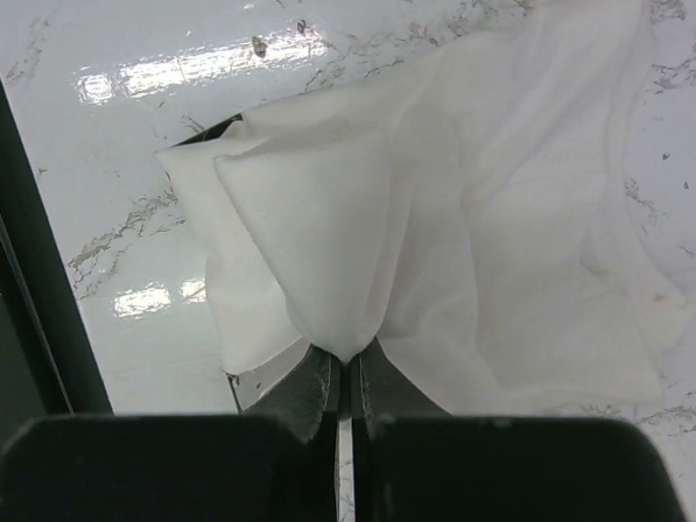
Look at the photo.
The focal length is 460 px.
Q: Using depth, how far is the spot at pixel (604, 56) from the spot at pixel (6, 184), in inches?
A: roughly 13.4 inches
Q: How far is the spot at pixel (9, 393) to the spot at pixel (85, 258), in inches?
A: Roughly 4.1 inches.
Q: If I drew a straight line from the spot at pixel (663, 133) to the spot at pixel (294, 267), how long would it be, in inches?
A: Just about 9.5 inches.
Q: The spot at pixel (294, 267) or the spot at pixel (85, 258), farther from camera?
A: My answer is the spot at pixel (85, 258).
Q: How far into the scene is the spot at pixel (33, 270), counting from the camera, in inches?
A: It's 10.7 inches away.
Q: Range to the spot at pixel (604, 56), in inches?
A: 9.6 inches or so.
Q: Estimate the camera's range to the spot at pixel (9, 393). Give it in inches.
A: Depth: 11.2 inches.
